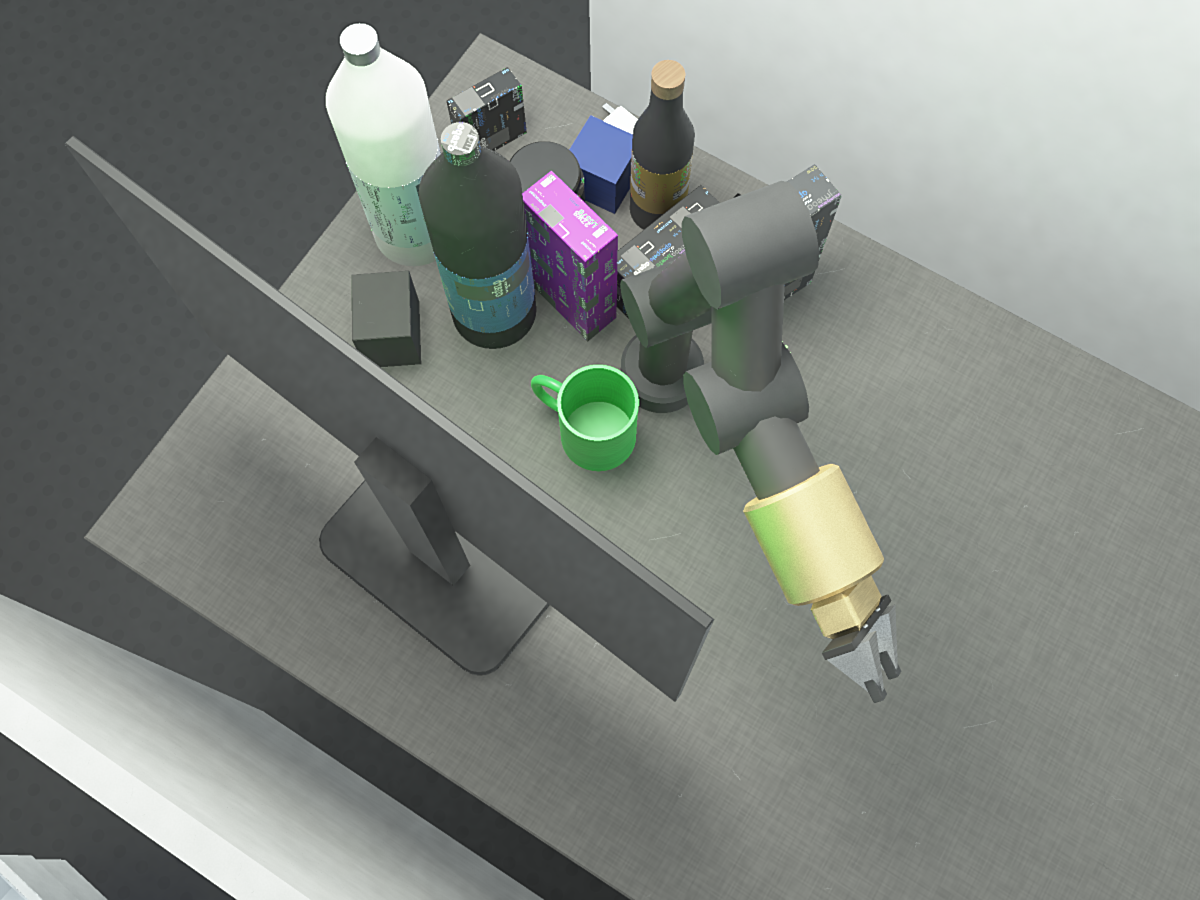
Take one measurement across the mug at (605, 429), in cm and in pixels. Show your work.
Physical span: about 10.0 cm
Endpoints: (575, 372), (622, 462)
Apparent span = sqrt((622 - 575)^2 + (462 - 372)^2) = 102 px
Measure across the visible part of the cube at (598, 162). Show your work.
Physical span: about 6.9 cm
Endpoints: (569, 149), (630, 177)
Apparent span = sqrt((630 - 569)^2 + (177 - 149)^2) = 67 px
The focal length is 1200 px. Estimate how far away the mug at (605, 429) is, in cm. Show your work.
Depth = focal length * physical span / apparent span = 1200 * 10.0 / 102 = 117.6 cm
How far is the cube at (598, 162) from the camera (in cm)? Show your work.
Depth = focal length * physical span / apparent span = 1200 * 6.9 / 67 = 123.6 cm
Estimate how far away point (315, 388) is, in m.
0.916
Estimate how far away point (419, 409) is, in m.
0.727
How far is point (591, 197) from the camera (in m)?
1.271
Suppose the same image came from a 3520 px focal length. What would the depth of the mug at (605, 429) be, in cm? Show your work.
Depth = focal length * physical span / apparent span = 3520 * 10.0 / 102 = 345.1 cm
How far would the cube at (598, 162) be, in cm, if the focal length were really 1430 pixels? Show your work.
Depth = focal length * physical span / apparent span = 1430 * 6.9 / 67 = 147.3 cm
